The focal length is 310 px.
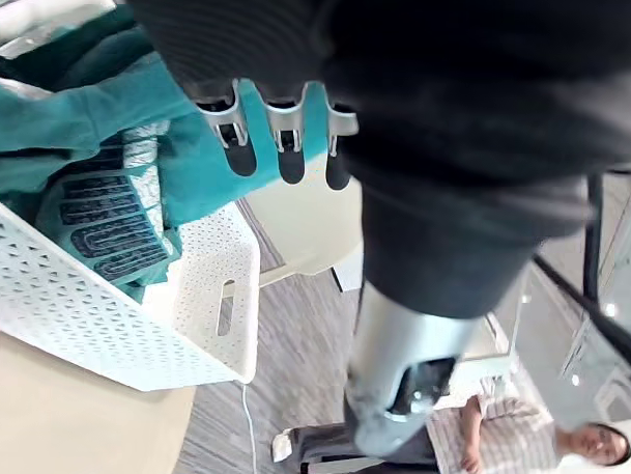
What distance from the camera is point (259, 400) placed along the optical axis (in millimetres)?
1410

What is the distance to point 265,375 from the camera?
1.535 metres

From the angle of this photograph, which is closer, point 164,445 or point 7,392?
point 7,392

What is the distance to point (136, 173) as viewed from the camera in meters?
0.239

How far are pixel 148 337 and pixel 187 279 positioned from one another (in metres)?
0.230

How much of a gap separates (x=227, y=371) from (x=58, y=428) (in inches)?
5.59

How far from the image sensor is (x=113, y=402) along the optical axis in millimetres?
322

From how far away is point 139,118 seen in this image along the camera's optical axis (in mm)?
199

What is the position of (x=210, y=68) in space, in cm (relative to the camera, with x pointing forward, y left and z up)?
(7.5, 2.4, 3.9)

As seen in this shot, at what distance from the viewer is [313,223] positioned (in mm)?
527

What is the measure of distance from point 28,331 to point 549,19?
1.092 feet

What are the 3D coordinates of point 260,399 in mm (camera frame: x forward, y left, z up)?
(1424, 251, -747)

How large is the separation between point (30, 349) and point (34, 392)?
3.6cm

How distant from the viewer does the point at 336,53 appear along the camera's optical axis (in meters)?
0.061

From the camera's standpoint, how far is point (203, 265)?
1.600ft

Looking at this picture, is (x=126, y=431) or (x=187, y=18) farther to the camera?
(x=126, y=431)

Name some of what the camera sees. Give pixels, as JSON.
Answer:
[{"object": "person", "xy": [564, 444]}]
